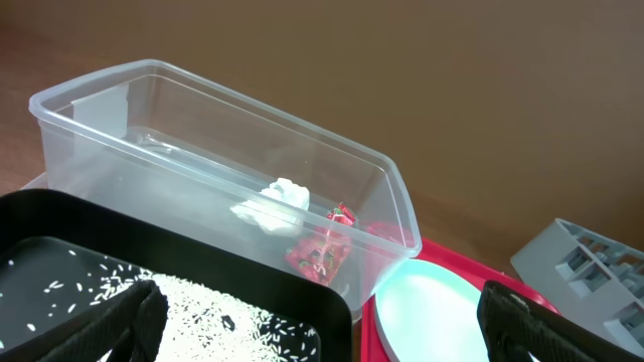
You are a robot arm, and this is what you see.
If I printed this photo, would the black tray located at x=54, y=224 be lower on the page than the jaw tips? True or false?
False.
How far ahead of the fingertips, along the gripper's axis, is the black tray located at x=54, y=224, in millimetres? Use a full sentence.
The fingertips would come level with the black tray located at x=54, y=224 after a forward move of 142 millimetres.
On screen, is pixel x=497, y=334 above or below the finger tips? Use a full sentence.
In the 2D image, pixel x=497, y=334 is below the finger tips.
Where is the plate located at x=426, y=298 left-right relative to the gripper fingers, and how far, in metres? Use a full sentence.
I need to move sideways to line up with the plate located at x=426, y=298, and the move is 0.120 metres right.
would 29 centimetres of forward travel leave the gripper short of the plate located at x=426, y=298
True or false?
false
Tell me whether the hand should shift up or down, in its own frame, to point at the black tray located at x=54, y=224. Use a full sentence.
To aim directly at the black tray located at x=54, y=224, the end effector must shift, in its own frame, down.
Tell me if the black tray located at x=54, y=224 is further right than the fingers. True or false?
false
